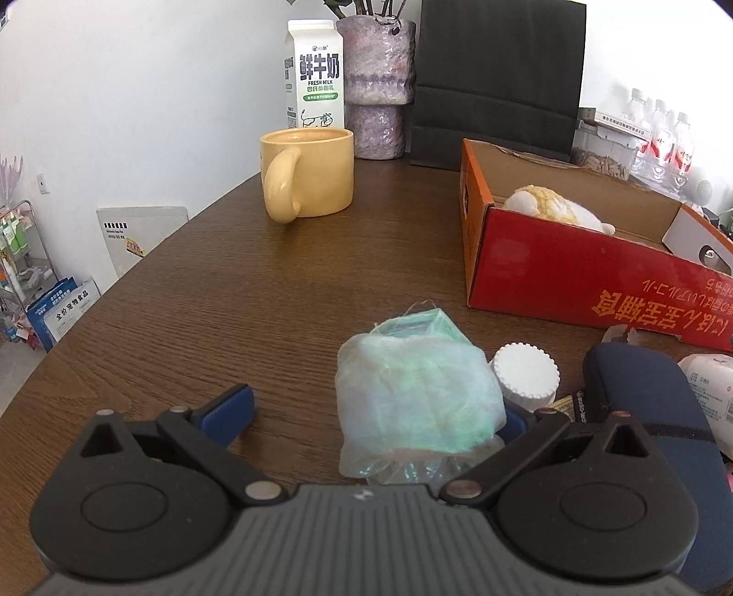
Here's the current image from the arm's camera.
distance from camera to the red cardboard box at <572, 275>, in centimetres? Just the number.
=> 18.0
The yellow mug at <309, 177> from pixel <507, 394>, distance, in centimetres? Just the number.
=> 24.9
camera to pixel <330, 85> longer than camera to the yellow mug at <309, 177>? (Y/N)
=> Y
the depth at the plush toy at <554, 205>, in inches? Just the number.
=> 8.3
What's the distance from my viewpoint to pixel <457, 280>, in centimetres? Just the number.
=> 24.3
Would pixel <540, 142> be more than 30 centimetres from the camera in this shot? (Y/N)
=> Y
